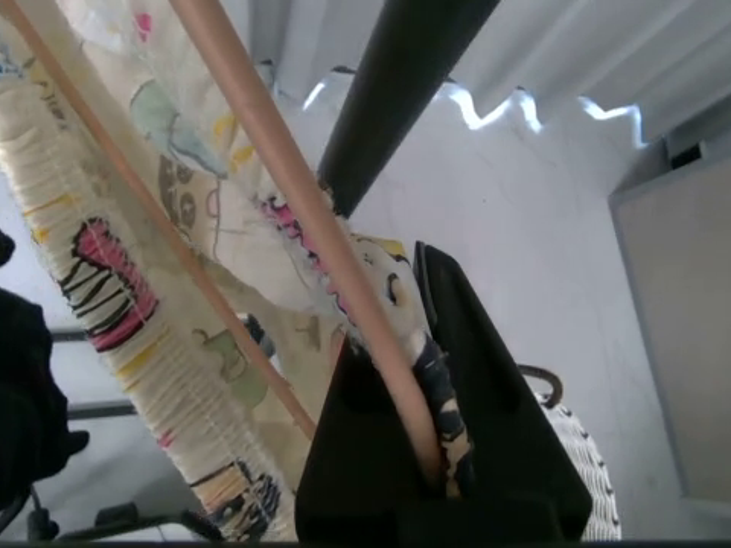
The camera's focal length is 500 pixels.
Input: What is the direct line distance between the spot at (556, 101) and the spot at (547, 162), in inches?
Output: Estimated: 6 inches.
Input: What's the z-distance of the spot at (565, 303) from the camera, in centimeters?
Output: 123 centimeters or so.
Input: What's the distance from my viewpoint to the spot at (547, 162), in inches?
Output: Around 52 inches.
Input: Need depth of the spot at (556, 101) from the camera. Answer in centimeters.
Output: The spot at (556, 101) sits about 127 centimeters away.
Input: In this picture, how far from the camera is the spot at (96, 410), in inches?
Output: Somewhere near 36 inches.
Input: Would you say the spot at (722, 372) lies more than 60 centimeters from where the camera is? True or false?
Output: true
